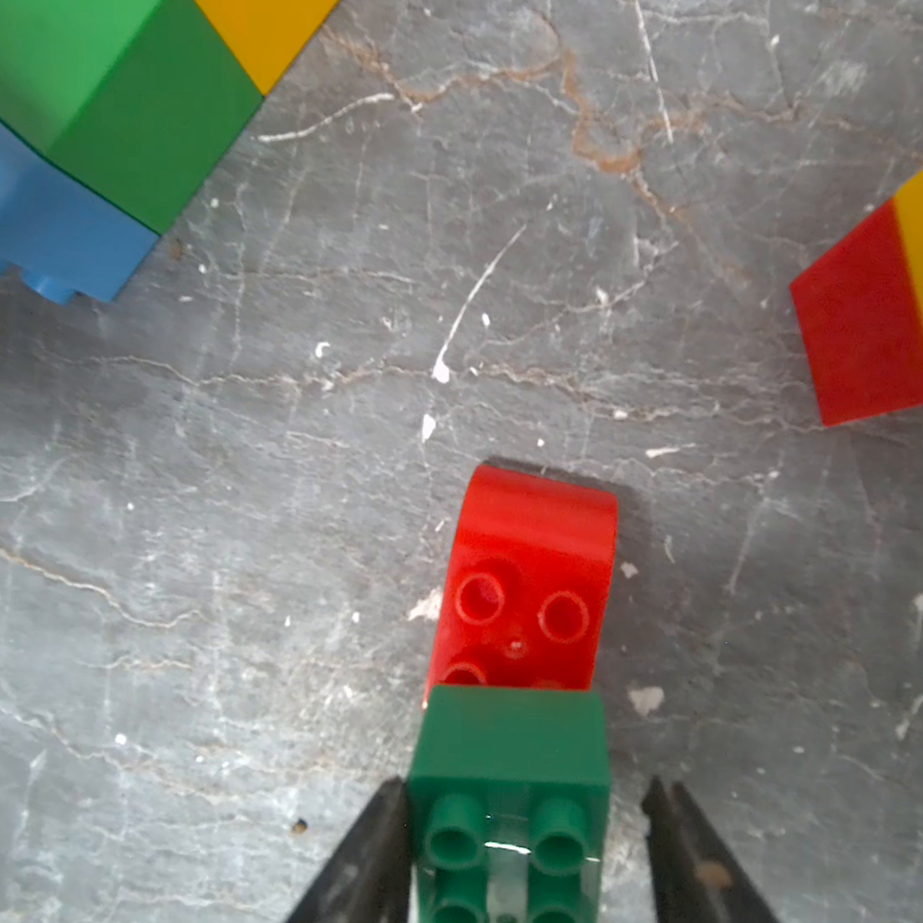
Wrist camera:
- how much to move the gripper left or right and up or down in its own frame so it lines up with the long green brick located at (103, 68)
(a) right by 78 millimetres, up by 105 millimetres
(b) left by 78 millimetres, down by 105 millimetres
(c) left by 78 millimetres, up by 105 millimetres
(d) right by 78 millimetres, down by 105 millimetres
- c
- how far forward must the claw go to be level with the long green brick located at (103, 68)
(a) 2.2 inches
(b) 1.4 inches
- a
